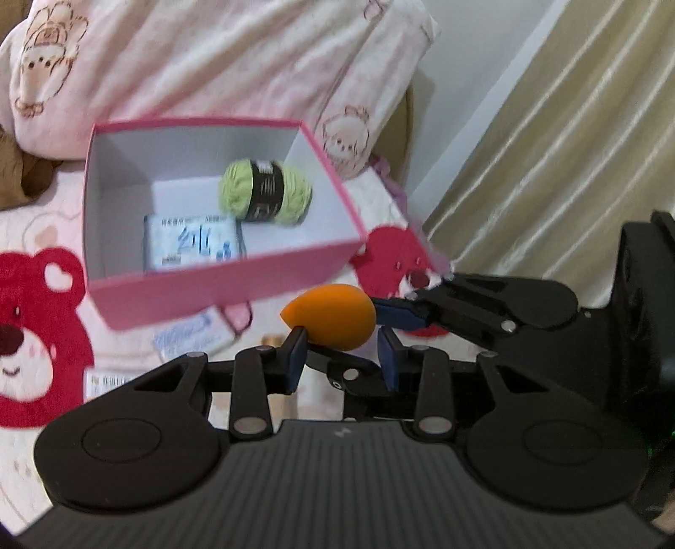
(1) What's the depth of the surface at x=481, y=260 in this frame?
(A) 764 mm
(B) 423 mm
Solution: (A) 764 mm
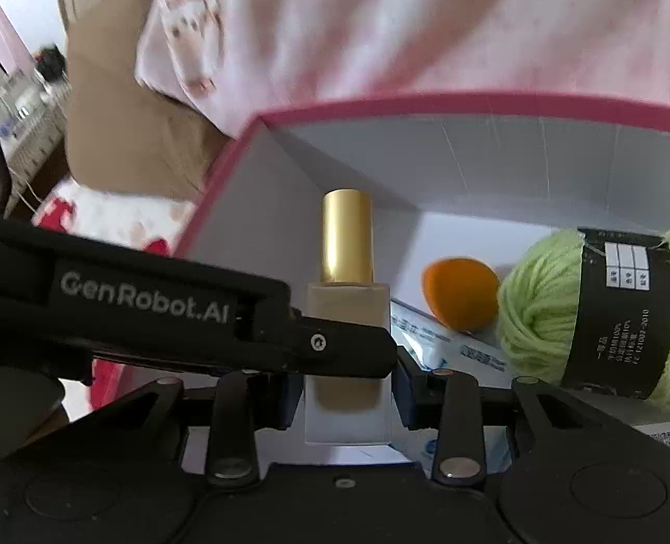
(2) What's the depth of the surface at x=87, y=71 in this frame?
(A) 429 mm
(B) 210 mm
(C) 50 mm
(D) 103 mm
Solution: (A) 429 mm
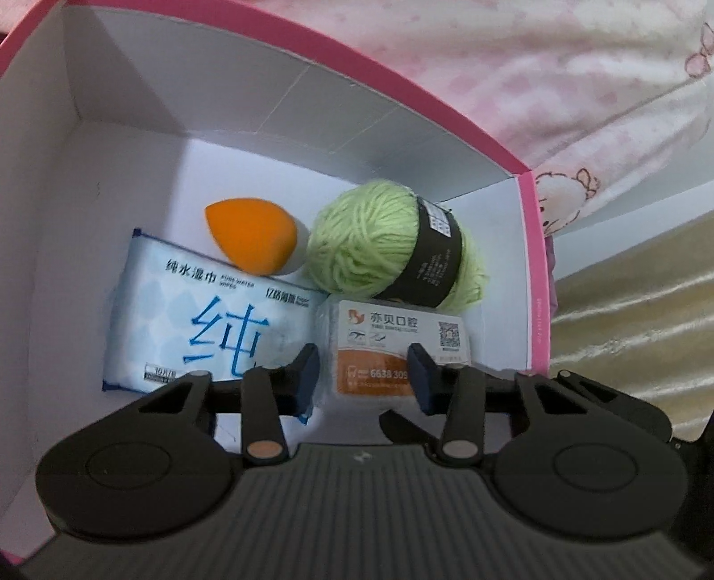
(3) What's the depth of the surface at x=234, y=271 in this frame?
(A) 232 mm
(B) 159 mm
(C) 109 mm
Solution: (B) 159 mm
